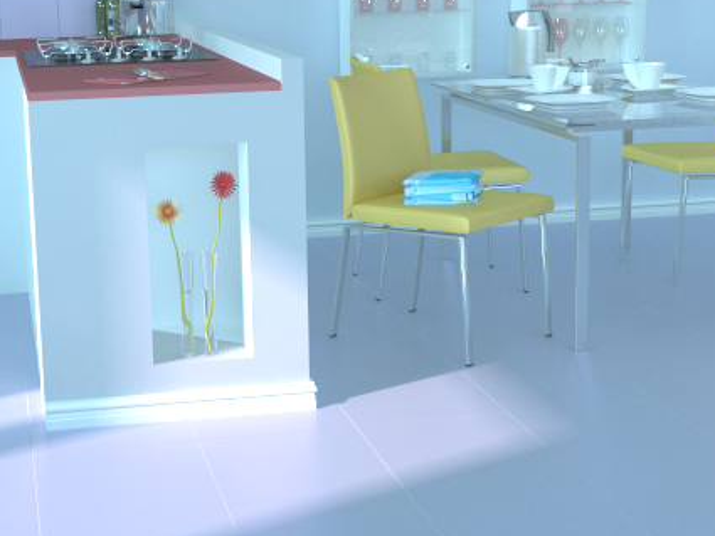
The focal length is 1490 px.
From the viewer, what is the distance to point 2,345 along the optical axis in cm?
398

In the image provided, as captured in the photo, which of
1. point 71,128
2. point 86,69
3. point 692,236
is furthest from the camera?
point 692,236

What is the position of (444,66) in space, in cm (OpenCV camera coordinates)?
(30, -70, 522)

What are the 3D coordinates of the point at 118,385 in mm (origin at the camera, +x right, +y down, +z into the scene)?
(-534, 263, 3308)

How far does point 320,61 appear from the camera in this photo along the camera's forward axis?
17.3ft

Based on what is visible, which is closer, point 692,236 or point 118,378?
point 118,378

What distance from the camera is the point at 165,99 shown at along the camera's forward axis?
3203mm

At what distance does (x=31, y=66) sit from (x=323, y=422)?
1231mm

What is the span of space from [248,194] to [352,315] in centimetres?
104

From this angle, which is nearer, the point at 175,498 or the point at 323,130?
the point at 175,498

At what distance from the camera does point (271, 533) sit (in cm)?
271

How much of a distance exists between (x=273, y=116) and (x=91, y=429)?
80 centimetres

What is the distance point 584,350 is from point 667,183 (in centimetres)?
196

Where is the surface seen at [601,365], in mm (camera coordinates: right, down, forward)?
(602, 241, 3751)

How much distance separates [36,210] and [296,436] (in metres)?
0.75

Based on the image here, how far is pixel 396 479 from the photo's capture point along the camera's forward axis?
2980 millimetres

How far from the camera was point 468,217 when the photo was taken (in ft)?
12.1

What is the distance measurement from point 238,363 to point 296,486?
50 cm

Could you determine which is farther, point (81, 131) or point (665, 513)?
point (81, 131)

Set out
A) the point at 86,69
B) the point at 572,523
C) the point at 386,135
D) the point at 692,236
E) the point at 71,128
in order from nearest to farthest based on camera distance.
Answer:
the point at 572,523
the point at 71,128
the point at 86,69
the point at 386,135
the point at 692,236

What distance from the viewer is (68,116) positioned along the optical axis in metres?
3.16

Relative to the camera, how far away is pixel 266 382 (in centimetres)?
339

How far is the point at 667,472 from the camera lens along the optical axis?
3008 mm
